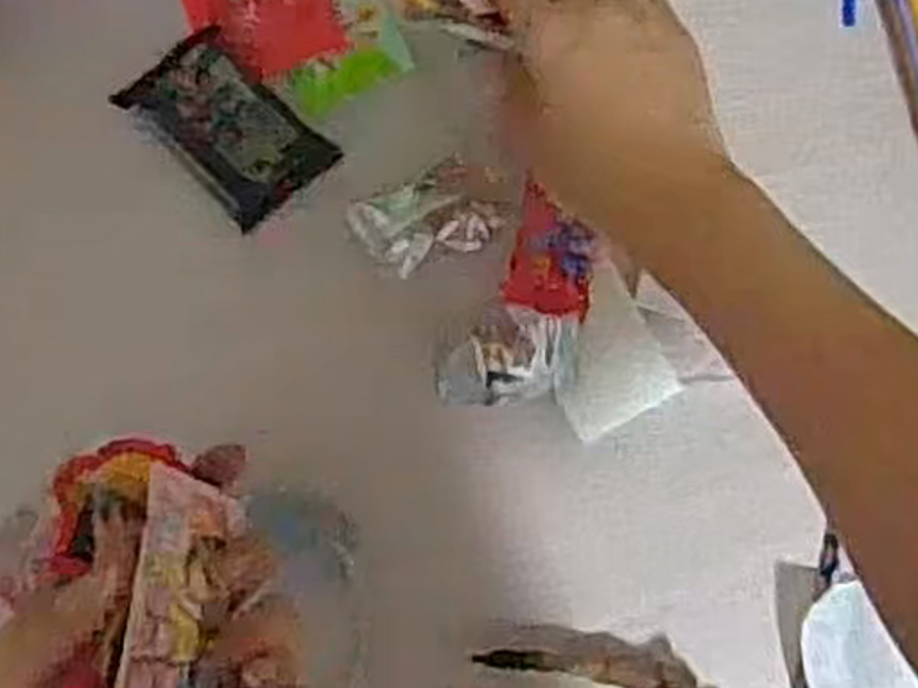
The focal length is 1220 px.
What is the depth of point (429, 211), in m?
0.526
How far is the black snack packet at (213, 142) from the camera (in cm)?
52.8
